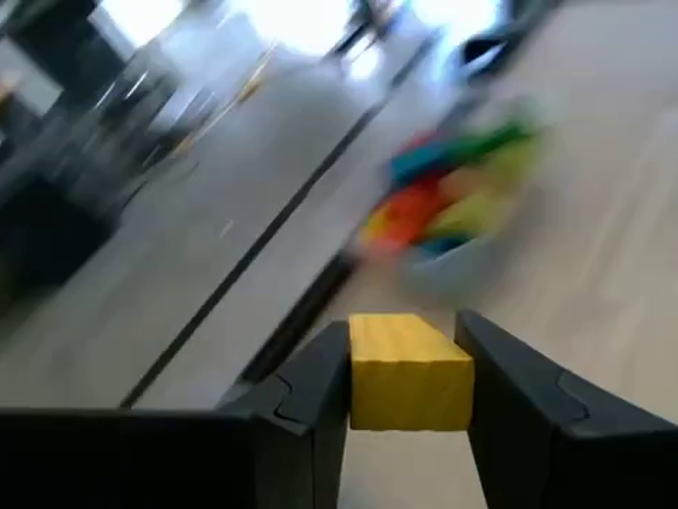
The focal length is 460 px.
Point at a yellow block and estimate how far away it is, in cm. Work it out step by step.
Position in the image: (410, 371)
Edges: (352, 371), (473, 371)
Span in pixels = 473 - 352 = 121 px
True span ~ 2.3 cm
Distance = focal length * true span / span in pixels = 460 * 2.3 / 121 = 8.7 cm
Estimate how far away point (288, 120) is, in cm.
265.2
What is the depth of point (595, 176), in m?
0.407
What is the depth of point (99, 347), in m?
2.072
